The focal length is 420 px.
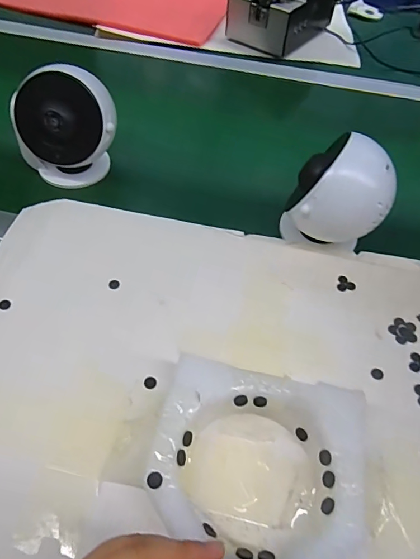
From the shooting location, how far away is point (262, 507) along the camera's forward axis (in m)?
0.31

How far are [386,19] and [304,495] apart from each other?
94.1 cm

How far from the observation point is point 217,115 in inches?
47.77

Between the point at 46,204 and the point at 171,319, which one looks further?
the point at 46,204

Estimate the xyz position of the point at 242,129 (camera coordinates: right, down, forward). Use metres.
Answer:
(0.097, -0.442, 1.204)

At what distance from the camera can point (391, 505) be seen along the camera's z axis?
0.32 metres

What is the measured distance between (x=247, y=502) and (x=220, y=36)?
0.75 metres

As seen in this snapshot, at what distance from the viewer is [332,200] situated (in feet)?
1.25

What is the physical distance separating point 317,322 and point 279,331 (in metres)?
0.04

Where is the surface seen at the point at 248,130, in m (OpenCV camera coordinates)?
(0.112, -0.436, 1.191)

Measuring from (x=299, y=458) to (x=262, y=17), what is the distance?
68.3 cm

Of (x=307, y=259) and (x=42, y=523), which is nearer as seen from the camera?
(x=42, y=523)

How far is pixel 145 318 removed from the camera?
39.3cm

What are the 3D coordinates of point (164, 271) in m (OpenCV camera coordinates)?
(-0.047, -0.009, 0.422)

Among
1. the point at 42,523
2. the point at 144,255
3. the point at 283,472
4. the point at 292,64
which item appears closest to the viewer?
the point at 42,523

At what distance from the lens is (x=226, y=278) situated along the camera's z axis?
41.9 centimetres

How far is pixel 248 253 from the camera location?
43.7cm

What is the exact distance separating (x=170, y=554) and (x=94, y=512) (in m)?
0.11

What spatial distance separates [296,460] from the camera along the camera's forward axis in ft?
1.08

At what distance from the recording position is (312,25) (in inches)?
30.57

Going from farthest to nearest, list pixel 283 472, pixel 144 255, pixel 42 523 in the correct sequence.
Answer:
pixel 144 255 > pixel 283 472 > pixel 42 523

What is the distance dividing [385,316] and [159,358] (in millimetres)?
223

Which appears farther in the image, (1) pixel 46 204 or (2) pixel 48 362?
(1) pixel 46 204
